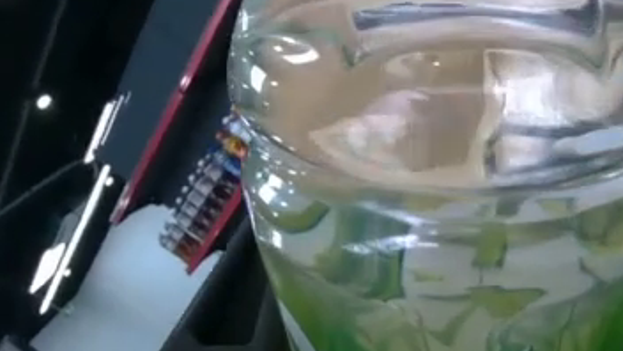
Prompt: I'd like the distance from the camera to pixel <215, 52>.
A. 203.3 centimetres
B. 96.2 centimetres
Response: A

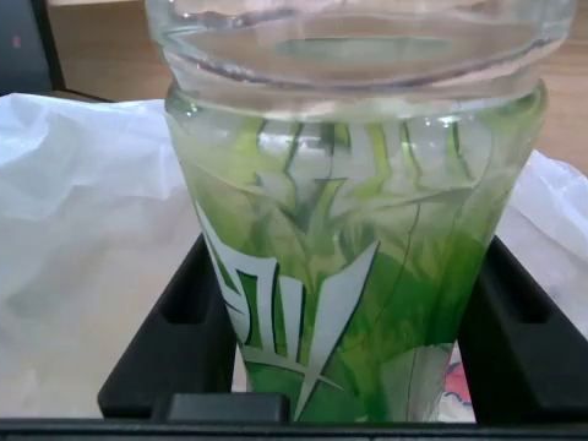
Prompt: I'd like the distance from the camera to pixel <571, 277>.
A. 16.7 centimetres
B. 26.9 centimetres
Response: A

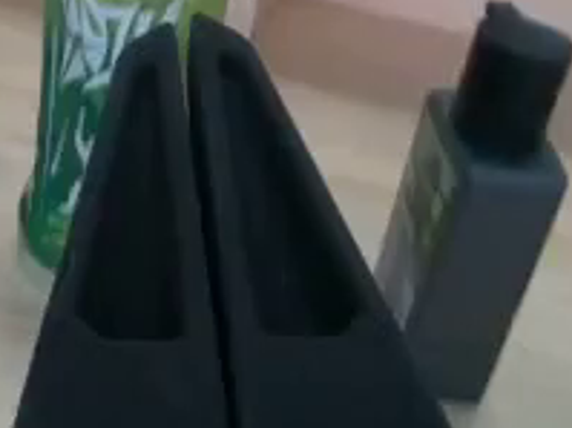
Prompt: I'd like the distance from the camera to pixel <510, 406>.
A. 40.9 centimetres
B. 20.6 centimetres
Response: A

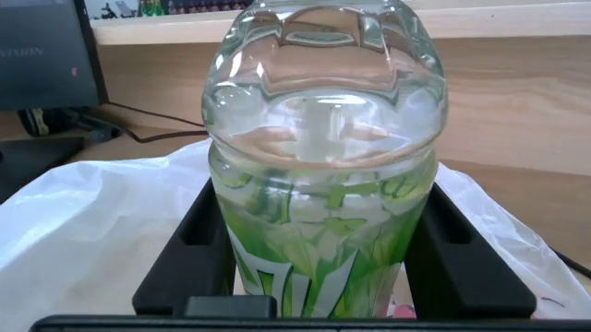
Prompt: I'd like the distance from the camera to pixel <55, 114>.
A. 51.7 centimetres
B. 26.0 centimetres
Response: A

